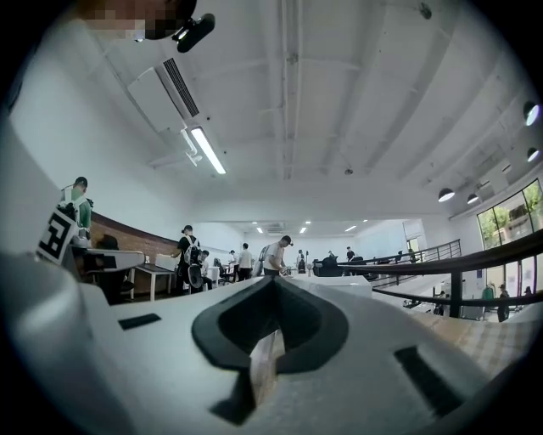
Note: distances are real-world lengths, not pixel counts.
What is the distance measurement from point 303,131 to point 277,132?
579 millimetres

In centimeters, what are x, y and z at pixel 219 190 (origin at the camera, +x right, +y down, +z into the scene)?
(-171.7, -72.9, 381.8)

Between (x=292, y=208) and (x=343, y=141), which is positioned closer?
(x=343, y=141)

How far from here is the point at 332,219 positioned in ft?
10.98

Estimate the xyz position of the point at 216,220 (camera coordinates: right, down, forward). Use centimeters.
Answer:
(-167.2, 19.8, 356.1)

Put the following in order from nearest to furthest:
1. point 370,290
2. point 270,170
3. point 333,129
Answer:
point 370,290
point 333,129
point 270,170

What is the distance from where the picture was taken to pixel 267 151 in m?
2.81

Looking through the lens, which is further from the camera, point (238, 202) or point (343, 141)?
point (238, 202)

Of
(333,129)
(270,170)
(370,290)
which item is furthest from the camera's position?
(270,170)

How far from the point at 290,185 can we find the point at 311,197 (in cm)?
71.0

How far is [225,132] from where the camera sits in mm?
2254

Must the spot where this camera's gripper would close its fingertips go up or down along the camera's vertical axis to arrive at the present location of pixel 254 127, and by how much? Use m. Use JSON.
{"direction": "up", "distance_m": 1.736}

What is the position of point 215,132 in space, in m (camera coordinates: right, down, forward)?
(-1.194, -1.651, 2.213)

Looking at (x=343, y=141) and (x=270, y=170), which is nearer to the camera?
(x=343, y=141)

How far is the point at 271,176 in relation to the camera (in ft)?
12.11

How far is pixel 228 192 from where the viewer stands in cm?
378.0

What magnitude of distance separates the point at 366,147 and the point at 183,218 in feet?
17.45

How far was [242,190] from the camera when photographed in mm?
3760

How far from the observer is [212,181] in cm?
367.1

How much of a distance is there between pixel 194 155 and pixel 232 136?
0.86 metres

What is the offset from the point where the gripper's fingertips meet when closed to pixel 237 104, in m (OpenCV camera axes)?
(-0.596, -1.915, 1.618)

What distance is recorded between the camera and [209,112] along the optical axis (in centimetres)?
178.1

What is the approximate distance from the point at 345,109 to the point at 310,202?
2.41 metres

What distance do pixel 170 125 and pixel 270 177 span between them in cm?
278.4

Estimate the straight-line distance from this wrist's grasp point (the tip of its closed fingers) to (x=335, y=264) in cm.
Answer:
181.8

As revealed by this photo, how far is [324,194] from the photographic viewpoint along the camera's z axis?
354.1 cm

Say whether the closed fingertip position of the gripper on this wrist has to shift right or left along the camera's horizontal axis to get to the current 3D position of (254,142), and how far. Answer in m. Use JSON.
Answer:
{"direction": "left", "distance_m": 0.415}
